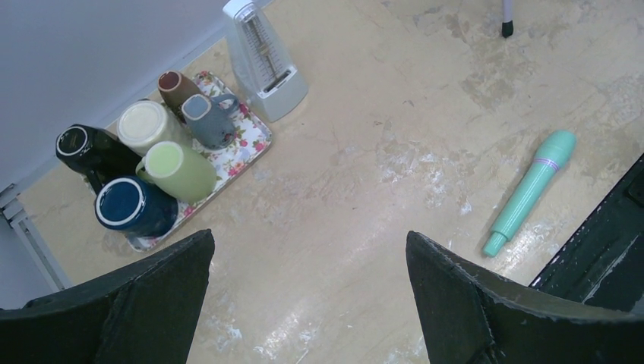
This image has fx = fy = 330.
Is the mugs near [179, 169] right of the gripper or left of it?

Left

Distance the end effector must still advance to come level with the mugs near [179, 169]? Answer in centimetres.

24.4 cm

